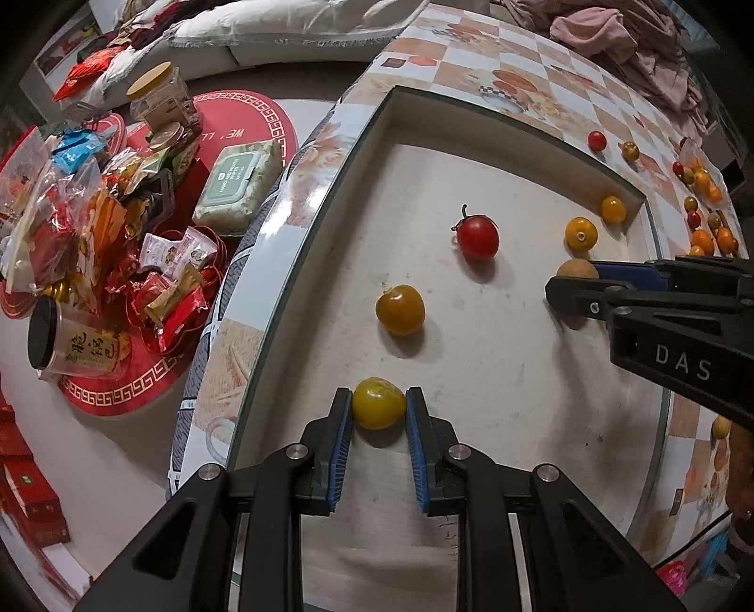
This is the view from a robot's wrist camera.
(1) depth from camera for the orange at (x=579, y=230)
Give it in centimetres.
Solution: ~14.0 cm
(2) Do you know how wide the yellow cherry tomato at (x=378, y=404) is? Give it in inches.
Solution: ~0.8 in
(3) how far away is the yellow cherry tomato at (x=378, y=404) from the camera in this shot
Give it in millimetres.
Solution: ~110 mm
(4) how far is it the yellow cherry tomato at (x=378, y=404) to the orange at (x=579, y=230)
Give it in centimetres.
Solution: ~15.3 cm
